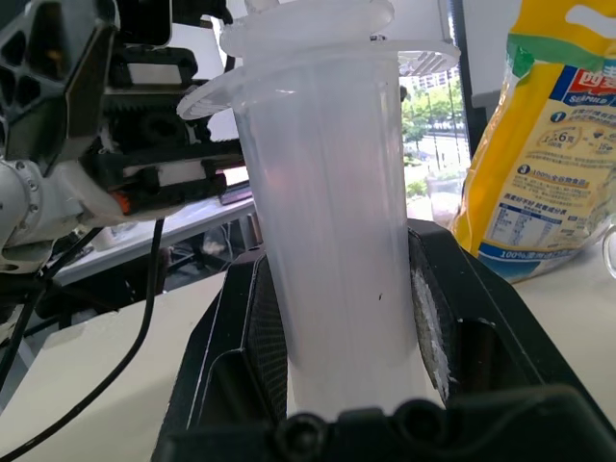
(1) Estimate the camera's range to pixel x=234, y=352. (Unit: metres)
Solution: Around 0.060 m
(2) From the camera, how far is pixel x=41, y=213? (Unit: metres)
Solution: Around 0.203 m
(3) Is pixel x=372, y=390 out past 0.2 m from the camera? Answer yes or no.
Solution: No
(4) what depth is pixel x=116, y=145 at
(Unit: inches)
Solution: Around 5.9 in
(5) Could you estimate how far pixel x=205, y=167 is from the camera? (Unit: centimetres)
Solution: Around 15.9 cm
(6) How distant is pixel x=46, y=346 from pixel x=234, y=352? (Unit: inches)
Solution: Around 23.1 in
